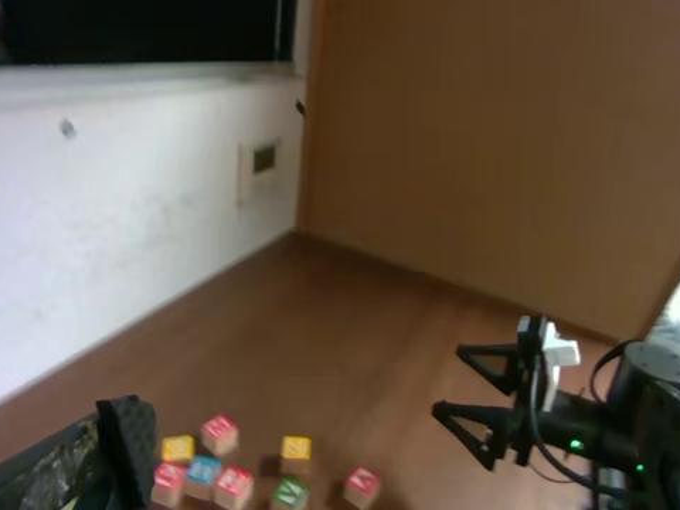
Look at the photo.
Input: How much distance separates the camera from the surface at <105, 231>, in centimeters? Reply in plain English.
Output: The distance from the camera to the surface at <105, 231> is 68.8 centimeters.
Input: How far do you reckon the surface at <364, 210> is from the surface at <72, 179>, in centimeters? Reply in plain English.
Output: The estimated distance from the surface at <72, 179> to the surface at <364, 210> is 63.8 centimeters.
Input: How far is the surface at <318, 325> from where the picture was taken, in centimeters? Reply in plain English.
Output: The surface at <318, 325> sits 85.3 centimeters from the camera.
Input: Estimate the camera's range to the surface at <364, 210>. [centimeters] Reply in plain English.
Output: The surface at <364, 210> lies at roughly 111.2 centimeters from the camera.
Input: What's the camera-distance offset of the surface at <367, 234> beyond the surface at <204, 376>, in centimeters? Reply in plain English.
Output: The front-to-back separation from the surface at <204, 376> back to the surface at <367, 234> is 42.3 centimeters.
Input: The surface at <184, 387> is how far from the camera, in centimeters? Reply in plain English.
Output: In camera coordinates, the surface at <184, 387> has a depth of 68.5 centimeters.
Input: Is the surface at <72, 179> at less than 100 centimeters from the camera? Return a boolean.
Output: true
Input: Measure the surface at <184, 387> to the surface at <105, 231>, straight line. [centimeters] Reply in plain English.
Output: distance from the surface at <184, 387> to the surface at <105, 231> is roughly 25.1 centimeters
